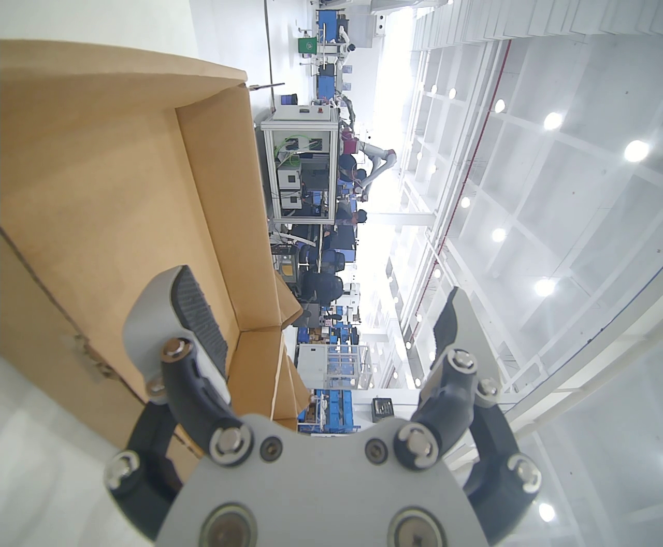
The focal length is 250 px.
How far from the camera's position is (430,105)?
14.543ft

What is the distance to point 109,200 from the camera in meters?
0.143

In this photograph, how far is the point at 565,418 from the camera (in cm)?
208.1

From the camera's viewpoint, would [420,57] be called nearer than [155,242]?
No

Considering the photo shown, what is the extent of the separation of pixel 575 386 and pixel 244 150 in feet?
9.314

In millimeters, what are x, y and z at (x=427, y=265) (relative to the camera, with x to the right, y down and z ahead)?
(1825, -188, 4321)

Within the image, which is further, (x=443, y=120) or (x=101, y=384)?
(x=443, y=120)

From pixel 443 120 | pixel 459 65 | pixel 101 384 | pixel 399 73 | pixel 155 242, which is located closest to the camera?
pixel 101 384

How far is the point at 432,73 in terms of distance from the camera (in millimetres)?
4216

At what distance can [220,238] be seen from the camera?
28.4 cm

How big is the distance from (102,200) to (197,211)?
4.40 inches

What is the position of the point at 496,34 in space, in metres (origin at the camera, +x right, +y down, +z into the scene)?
(1.764, -2.456, 2.252)

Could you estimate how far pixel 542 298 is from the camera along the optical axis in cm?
238.0

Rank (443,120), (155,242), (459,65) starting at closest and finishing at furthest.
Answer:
1. (155,242)
2. (459,65)
3. (443,120)

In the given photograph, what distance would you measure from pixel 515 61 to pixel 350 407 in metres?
7.025

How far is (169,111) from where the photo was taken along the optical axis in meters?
0.196

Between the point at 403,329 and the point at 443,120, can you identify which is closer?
the point at 443,120

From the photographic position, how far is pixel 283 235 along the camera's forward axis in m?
3.297

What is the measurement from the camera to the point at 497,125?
2920mm

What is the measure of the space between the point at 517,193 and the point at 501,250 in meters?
0.658

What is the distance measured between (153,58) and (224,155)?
15.4 centimetres

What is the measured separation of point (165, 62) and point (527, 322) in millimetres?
3391

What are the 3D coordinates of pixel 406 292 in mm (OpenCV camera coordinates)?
(1687, 316, 4998)
